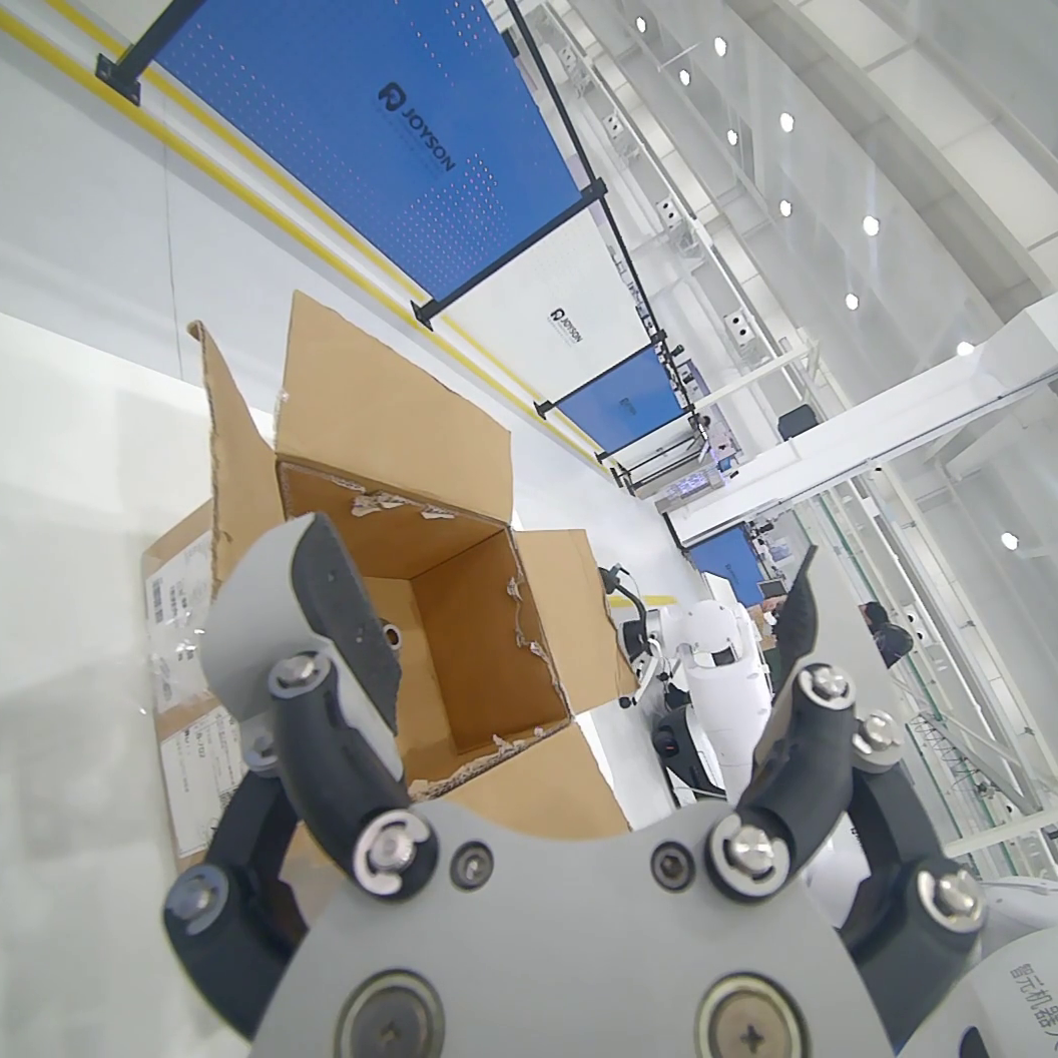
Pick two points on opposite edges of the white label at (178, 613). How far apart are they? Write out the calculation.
Physical size ≈ 10.4 cm
Endpoints: (178, 554), (178, 704)
Apparent size = 704 − 554 = 150 px
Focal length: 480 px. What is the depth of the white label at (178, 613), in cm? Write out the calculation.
Depth = focal length × physical size / apparent size = 480 × 10.4 / 150 = 33.3 cm
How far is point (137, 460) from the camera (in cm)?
38.3
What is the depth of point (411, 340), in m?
2.37
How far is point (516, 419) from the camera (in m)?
3.34
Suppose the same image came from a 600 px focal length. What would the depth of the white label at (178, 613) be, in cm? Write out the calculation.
Depth = focal length × physical size / apparent size = 600 × 10.4 / 150 = 41.6 cm
